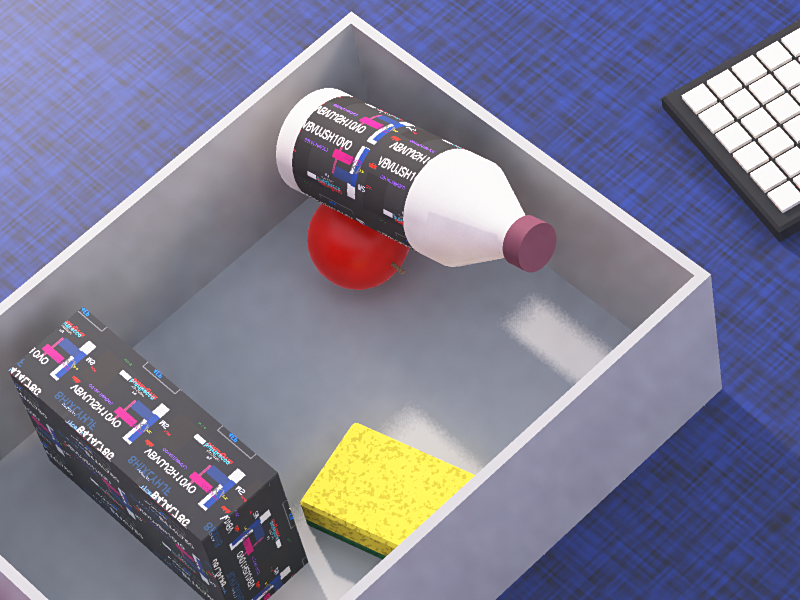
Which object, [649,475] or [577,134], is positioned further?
[577,134]

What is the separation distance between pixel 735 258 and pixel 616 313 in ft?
0.278

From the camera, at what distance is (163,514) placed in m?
1.758

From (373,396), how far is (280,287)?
0.104 meters

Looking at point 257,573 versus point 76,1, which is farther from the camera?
point 76,1

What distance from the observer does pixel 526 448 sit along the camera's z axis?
172.4cm

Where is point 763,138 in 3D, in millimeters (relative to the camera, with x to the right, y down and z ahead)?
(226, -101, 1943)

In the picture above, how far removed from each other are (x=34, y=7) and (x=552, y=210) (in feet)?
1.455

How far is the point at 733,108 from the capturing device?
1959 mm

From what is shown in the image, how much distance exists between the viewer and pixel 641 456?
1.837 meters

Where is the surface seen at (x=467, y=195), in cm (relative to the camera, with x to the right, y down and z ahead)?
(3.8, -6.0, 178.0)

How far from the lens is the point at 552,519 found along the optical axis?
1.799 m

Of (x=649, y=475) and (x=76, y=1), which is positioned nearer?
(x=649, y=475)

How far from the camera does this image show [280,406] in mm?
1897

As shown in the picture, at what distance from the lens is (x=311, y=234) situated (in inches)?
75.07

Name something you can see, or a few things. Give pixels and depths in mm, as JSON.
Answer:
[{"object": "sponge", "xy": [378, 491], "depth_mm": 1823}]

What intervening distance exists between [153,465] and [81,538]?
12.3 cm

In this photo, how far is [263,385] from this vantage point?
190.7cm
